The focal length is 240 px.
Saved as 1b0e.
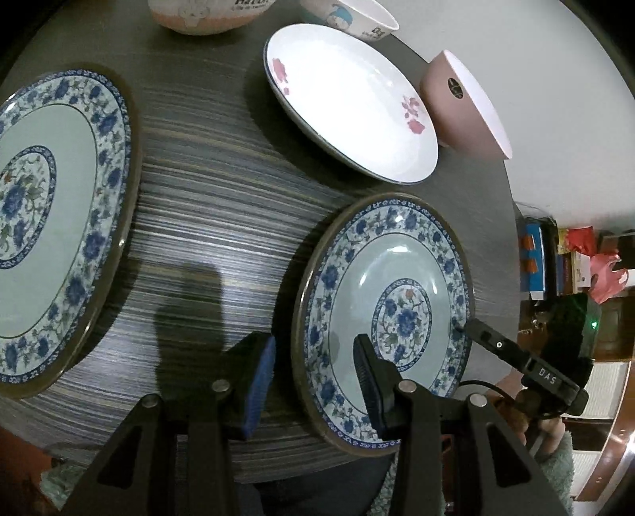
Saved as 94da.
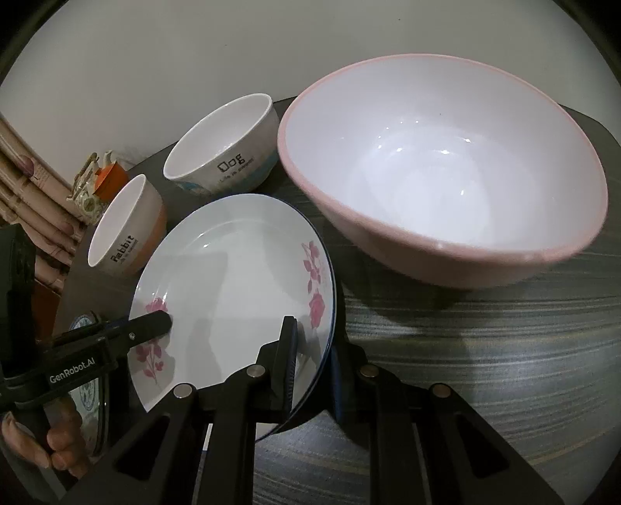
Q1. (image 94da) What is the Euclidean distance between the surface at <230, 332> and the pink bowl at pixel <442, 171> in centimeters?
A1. 16.8

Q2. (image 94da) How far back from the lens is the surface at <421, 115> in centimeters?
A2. 11.9

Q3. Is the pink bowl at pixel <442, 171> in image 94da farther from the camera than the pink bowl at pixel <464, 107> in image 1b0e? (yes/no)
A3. No.

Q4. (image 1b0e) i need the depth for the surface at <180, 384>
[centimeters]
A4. 10.4

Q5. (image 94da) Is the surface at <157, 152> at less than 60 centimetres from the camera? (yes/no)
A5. Yes.

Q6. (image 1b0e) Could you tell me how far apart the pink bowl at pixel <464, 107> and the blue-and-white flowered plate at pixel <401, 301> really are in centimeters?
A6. 18.9

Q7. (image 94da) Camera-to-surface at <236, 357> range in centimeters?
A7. 13.3

